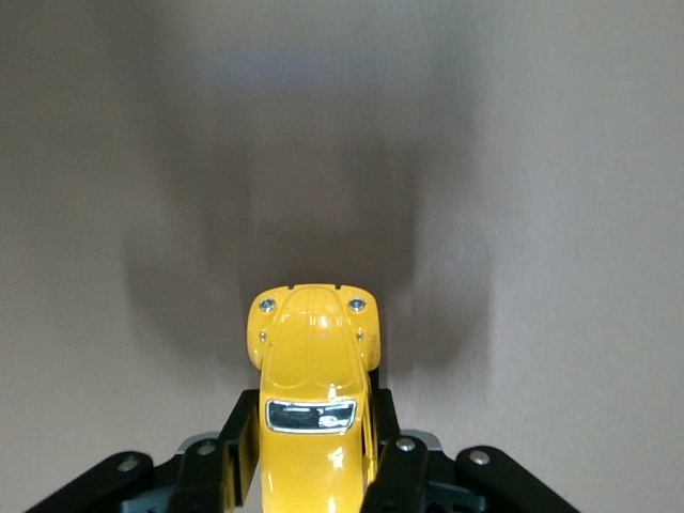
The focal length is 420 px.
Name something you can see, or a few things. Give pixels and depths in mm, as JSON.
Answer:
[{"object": "car", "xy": [312, 397], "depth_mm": 126}]

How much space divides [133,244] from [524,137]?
0.15 meters

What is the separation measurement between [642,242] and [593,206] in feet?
0.07

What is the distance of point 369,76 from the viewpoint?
0.14m

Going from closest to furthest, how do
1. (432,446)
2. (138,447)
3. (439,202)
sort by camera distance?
1. (432,446)
2. (439,202)
3. (138,447)

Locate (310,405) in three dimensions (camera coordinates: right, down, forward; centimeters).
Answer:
(-1.0, 4.5, 12.5)

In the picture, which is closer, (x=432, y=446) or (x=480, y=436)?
(x=432, y=446)

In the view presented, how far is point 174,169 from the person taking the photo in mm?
154

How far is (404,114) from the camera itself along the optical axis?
0.474 ft

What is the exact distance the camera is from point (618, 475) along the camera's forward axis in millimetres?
166

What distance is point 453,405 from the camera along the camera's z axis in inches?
6.49

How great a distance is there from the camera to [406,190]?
150 millimetres

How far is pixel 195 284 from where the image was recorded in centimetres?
16.3

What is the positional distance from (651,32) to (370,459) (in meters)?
0.17

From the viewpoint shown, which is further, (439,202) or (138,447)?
(138,447)

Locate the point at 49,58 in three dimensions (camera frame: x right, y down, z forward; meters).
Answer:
(-0.108, -0.073, 0.149)

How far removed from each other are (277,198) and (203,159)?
3.1 centimetres

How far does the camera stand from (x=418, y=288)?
15.7 cm
